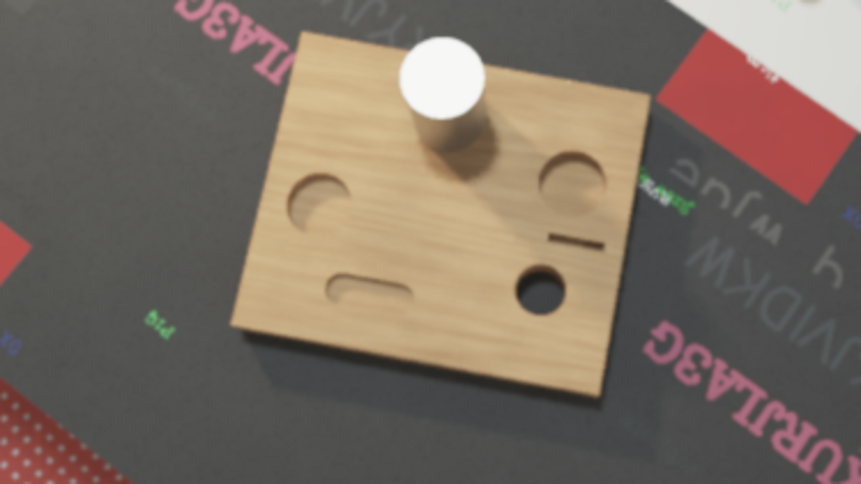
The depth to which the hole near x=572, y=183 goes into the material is 11 millimeters.
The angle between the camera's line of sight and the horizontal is 79 degrees.
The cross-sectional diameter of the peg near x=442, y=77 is 32 millimeters.
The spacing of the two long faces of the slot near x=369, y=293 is 14 millimeters.
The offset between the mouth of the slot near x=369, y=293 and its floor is 5 millimeters.
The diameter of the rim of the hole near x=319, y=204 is 28 millimeters.
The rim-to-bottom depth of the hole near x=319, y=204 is 8 millimeters.
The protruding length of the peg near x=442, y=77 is 51 millimeters.
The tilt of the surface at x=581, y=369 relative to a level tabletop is 0 degrees.
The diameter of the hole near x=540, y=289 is 22 millimeters.
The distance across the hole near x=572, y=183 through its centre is 29 millimeters.
